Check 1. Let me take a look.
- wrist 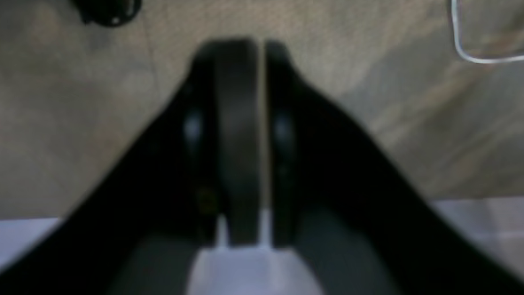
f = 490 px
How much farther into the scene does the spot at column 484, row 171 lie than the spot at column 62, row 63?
34 centimeters more distance.
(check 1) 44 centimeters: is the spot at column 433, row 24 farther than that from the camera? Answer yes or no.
Yes.
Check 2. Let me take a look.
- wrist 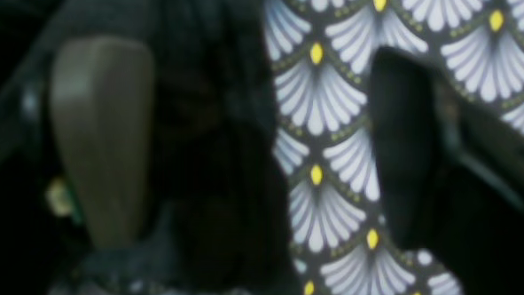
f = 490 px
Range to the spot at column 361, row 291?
Approximately 17 centimeters.
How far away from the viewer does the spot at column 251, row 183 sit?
That's 14 centimeters.
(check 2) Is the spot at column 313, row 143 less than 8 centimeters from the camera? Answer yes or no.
No.
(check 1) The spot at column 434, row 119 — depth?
About 91 centimeters from the camera.
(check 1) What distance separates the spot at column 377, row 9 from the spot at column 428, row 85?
About 20 centimeters.
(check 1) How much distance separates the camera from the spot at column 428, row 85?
About 84 centimeters.
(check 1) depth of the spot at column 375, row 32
Somewhere near 74 centimeters.
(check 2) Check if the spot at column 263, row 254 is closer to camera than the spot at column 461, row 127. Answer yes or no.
No.
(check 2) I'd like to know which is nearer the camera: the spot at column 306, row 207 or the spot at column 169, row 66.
Should be the spot at column 169, row 66.
